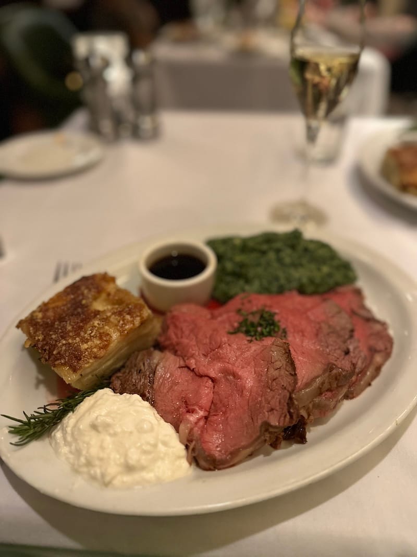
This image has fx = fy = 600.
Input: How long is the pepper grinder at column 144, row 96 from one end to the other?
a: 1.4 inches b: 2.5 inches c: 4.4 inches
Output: c: 4.4 inches
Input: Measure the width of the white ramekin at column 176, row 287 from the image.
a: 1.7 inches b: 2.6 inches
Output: b: 2.6 inches
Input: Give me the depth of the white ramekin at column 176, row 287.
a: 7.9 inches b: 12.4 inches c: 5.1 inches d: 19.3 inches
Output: d: 19.3 inches
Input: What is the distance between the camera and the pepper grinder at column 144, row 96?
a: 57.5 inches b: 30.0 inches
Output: b: 30.0 inches
